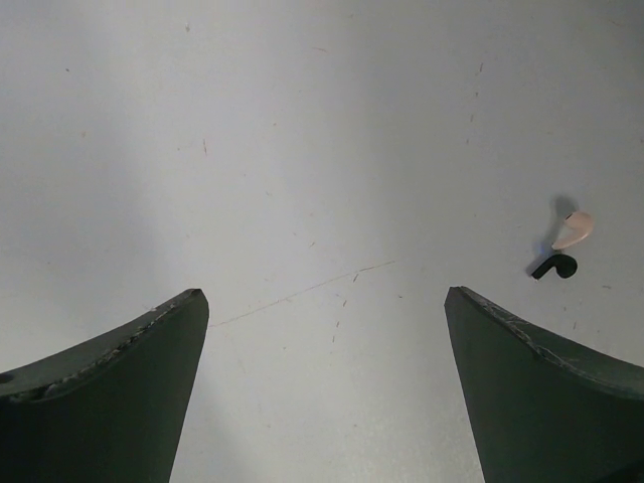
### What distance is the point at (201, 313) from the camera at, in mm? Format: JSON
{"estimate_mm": 147}

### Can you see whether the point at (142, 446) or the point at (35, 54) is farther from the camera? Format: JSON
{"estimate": "point at (35, 54)"}

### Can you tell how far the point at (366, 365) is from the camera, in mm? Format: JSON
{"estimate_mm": 309}

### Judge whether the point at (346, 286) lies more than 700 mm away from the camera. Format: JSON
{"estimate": false}

